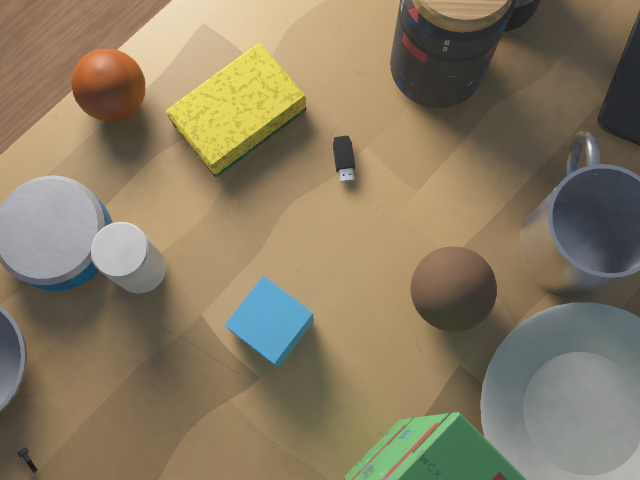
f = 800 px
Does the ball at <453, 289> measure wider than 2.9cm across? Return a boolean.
True
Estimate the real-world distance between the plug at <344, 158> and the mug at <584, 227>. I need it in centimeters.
19.5
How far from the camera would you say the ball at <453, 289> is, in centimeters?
55.5
